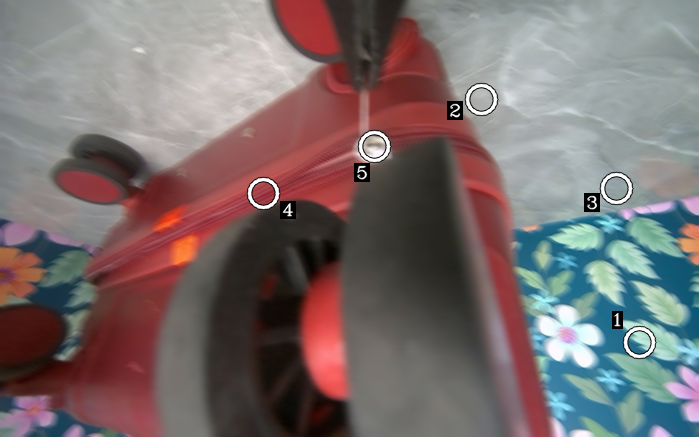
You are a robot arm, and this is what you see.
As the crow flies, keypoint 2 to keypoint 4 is 21.2 centimetres.
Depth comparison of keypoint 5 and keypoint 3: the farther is keypoint 3.
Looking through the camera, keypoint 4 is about 15.7 centimetres away.
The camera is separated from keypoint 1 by 37.2 centimetres.
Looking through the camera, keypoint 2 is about 23.1 centimetres away.
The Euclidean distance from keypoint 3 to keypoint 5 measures 44.0 centimetres.
